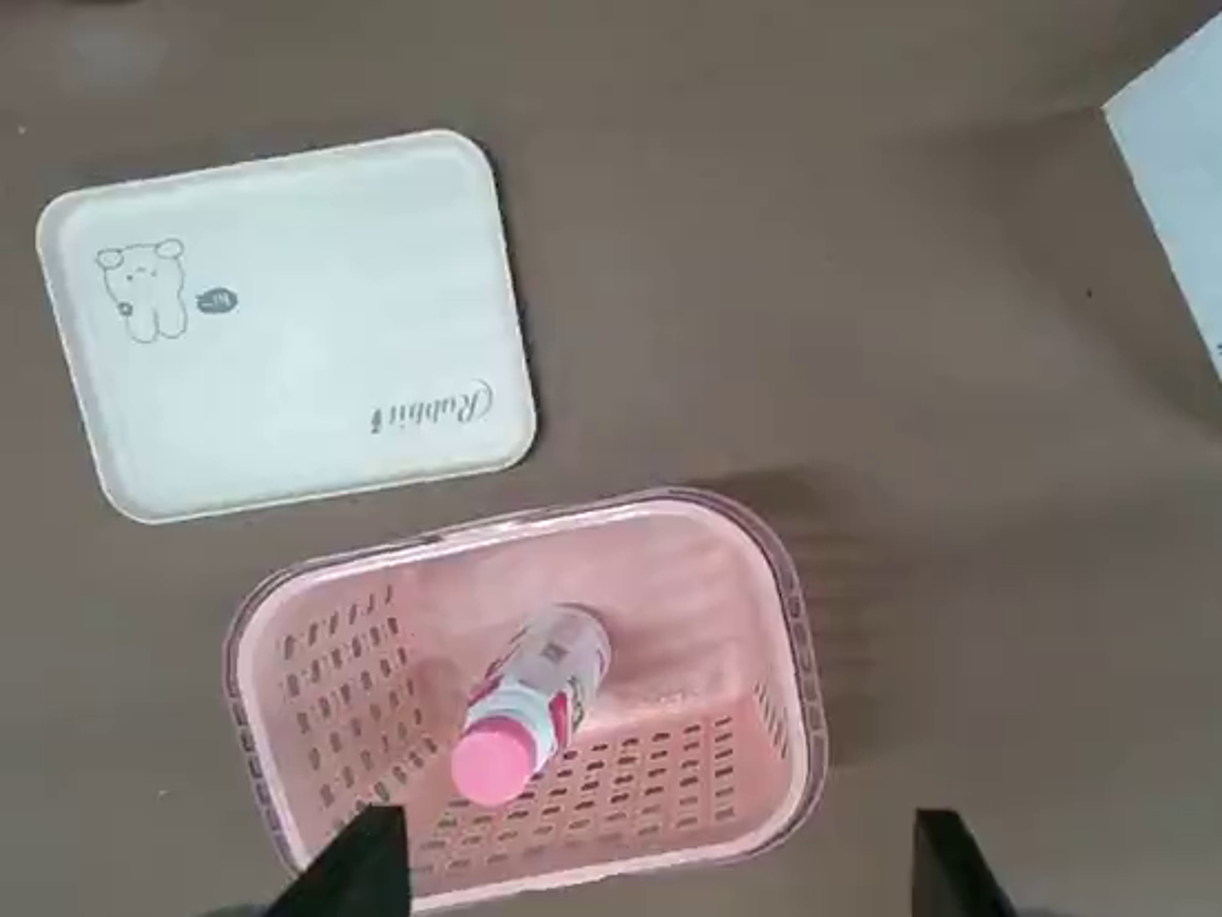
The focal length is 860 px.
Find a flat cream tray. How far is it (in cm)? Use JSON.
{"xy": [288, 322], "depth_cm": 57.3}
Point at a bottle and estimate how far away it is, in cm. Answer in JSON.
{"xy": [525, 705], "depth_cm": 43.3}
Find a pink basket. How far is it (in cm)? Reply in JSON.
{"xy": [764, 643], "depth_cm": 45.2}
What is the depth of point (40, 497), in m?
0.598
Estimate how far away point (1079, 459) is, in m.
0.585
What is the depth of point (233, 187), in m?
0.560
